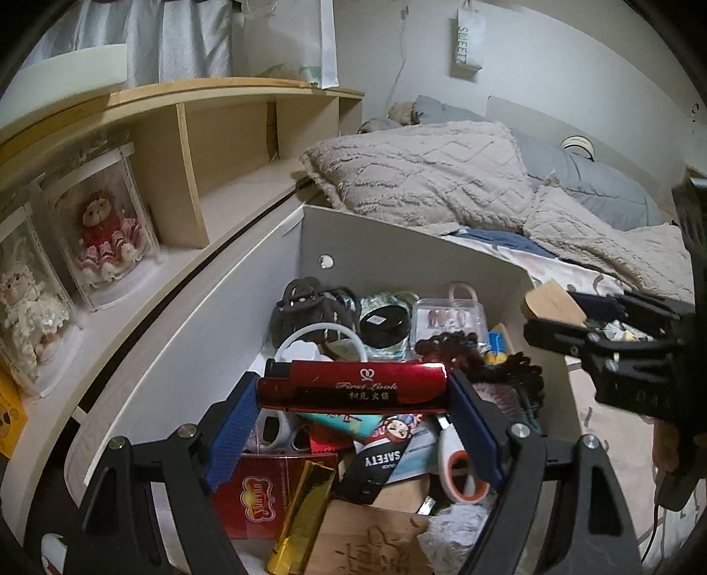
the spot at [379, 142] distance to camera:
566 mm.
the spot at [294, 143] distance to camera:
885 mm.
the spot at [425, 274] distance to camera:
294 mm.
